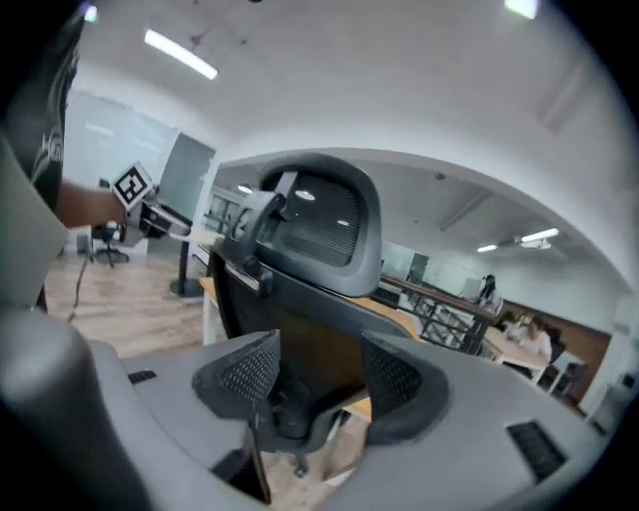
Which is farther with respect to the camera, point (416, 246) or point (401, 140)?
point (416, 246)

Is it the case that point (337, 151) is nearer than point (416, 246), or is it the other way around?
point (337, 151)

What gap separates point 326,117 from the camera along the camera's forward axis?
1583mm

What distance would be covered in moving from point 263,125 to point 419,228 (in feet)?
19.24

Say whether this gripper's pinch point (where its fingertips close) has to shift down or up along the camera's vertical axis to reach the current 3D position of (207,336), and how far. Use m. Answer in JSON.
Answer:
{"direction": "down", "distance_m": 0.404}

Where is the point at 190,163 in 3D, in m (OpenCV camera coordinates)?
(-2.501, -1.792, 2.114)

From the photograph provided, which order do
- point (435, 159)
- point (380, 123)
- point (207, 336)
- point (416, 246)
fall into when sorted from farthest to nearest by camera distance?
1. point (416, 246)
2. point (380, 123)
3. point (435, 159)
4. point (207, 336)

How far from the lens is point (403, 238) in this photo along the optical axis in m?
5.41

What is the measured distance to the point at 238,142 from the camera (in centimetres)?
250.3

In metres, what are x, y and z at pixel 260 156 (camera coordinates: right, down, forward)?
(-0.937, -1.576, 2.051)

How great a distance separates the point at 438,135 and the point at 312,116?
1668mm

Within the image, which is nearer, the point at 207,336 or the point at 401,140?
the point at 207,336

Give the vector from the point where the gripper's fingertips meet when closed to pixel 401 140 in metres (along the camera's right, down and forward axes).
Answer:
(0.811, -1.174, 1.039)

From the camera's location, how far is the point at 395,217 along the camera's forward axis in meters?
5.11

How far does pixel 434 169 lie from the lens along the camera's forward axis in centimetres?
110.0

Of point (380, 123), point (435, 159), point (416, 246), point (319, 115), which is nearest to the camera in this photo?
point (435, 159)

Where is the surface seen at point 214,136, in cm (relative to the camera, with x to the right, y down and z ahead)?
(-214.7, -244.1, 222.5)

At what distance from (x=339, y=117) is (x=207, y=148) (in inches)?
105.07

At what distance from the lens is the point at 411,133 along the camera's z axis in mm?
1114

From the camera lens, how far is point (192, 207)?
2.50 meters

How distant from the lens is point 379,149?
4.011ft

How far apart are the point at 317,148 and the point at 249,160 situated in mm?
1470

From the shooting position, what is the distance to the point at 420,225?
4.98 meters

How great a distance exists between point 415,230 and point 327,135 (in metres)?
5.18

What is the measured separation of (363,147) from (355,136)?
0.22 meters

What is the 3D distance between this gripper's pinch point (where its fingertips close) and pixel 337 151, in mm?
1831
